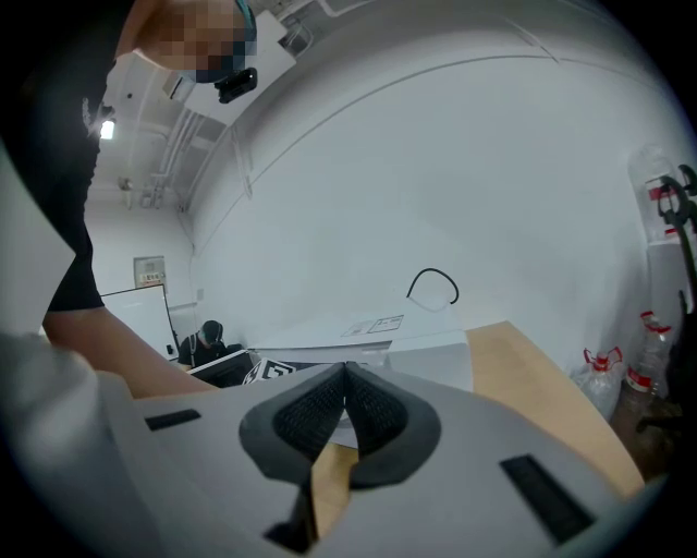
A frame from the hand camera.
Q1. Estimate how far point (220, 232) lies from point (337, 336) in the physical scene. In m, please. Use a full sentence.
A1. The distance of point (337, 336) from point (220, 232) is about 1.756m.

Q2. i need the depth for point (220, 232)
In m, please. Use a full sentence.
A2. The distance from the camera to point (220, 232) is 1.355m.

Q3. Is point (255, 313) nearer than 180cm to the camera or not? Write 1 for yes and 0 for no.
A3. 1

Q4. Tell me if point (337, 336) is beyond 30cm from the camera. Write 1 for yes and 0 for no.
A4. 0

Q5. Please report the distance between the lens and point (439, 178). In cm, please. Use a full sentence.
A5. The distance from the camera to point (439, 178) is 57.1cm.

